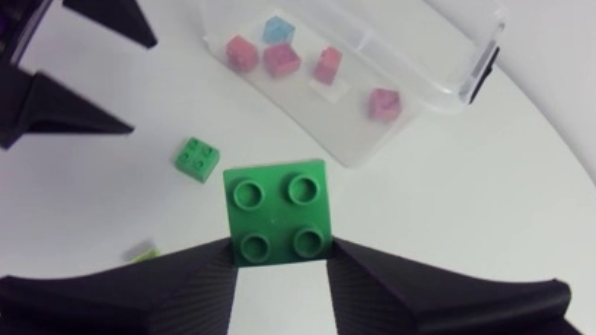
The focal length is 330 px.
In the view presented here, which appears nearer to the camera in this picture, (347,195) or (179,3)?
(347,195)

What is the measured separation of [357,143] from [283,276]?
137 mm

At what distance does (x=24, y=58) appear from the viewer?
1.073 feet

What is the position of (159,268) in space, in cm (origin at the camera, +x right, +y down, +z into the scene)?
(-2.9, 2.1, 6.3)

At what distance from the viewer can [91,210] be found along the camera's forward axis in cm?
27.5

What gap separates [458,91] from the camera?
178 mm

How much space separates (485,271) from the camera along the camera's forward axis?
0.32 m

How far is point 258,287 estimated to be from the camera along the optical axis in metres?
0.28

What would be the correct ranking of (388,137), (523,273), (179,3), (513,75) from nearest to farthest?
(388,137)
(523,273)
(179,3)
(513,75)

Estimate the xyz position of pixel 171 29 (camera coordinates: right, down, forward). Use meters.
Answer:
(-0.165, -0.180, 0.384)

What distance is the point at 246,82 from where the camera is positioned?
1.206 ft

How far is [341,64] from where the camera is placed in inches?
9.12

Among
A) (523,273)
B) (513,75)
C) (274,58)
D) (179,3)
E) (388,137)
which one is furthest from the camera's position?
(513,75)

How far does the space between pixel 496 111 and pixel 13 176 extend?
2.106 feet

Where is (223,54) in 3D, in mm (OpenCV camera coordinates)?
(-84, -128, 355)

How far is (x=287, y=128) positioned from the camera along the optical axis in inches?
13.86

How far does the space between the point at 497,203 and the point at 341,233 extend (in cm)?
21.7

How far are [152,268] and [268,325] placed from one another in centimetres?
23.5

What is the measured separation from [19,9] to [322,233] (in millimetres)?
165

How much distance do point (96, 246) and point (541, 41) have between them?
0.67 metres

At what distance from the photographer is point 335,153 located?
0.34 metres

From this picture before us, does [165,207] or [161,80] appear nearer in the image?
[165,207]

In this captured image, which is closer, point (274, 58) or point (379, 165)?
point (274, 58)
